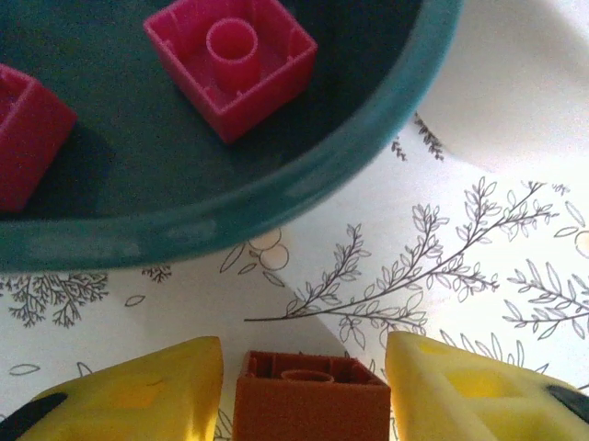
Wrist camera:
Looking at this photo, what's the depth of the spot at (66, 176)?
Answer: Roughly 103 mm from the viewpoint.
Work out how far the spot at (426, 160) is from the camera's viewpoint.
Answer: It's 116 mm away.
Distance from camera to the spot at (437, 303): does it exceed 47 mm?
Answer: Yes
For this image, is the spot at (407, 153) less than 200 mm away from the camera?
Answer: Yes
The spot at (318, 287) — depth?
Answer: Around 106 mm.
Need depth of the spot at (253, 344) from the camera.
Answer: Roughly 102 mm from the viewpoint.
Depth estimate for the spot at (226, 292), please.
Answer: Depth: 104 mm.
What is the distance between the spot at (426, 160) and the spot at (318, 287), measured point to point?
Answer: roughly 54 mm
